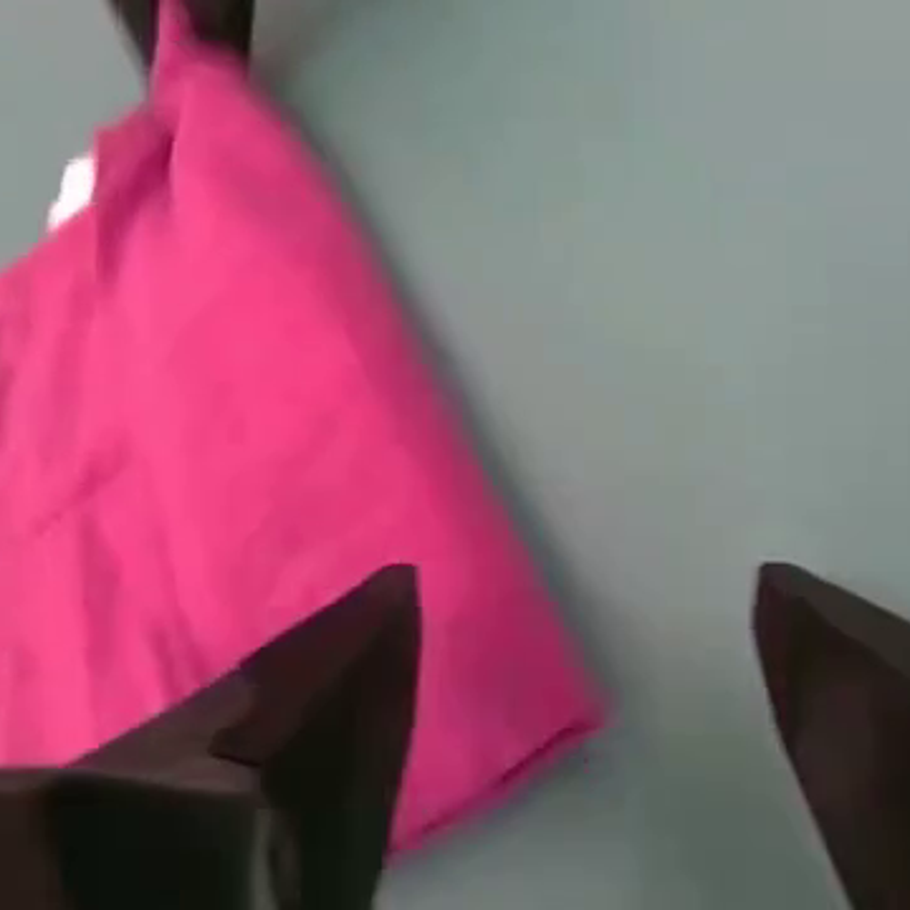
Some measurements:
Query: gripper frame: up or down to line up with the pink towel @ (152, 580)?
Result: down
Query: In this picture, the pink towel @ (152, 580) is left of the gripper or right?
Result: left
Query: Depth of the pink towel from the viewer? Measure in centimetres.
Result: 17.3
